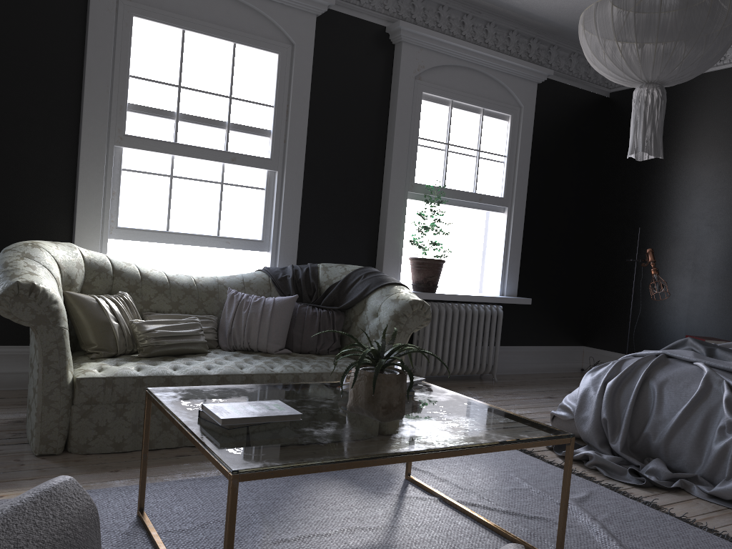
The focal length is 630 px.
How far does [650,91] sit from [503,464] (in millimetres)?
2291

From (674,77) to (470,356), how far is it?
384 centimetres

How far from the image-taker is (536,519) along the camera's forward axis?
3085 mm

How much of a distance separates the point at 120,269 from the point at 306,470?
303 centimetres

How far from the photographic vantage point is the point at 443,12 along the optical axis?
641 centimetres

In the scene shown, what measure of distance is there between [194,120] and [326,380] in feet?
8.17

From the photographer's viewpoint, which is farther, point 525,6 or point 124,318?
point 525,6

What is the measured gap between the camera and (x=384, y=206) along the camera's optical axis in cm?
624

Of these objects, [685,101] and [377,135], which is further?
[685,101]

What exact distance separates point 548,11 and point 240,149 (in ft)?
11.8

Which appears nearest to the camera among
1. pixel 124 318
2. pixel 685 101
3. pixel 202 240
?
pixel 124 318

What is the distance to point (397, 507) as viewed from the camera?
10.1 feet

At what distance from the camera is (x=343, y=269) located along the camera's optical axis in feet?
16.8

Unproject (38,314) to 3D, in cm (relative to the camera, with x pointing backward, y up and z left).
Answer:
(-331, -14, 171)

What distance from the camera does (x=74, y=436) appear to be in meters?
3.47

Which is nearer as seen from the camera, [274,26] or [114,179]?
[114,179]

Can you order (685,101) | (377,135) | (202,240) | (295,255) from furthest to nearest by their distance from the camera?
(685,101) > (377,135) > (295,255) > (202,240)

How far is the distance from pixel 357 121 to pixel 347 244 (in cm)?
119

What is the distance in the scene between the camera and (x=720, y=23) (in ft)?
9.88

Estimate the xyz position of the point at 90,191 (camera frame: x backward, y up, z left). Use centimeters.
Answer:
(-479, 72, 208)

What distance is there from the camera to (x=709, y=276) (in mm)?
6734

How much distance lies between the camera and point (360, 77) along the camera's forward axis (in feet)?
19.9

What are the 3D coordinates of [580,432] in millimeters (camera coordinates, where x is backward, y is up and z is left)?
(-4368, -1004, -1476)
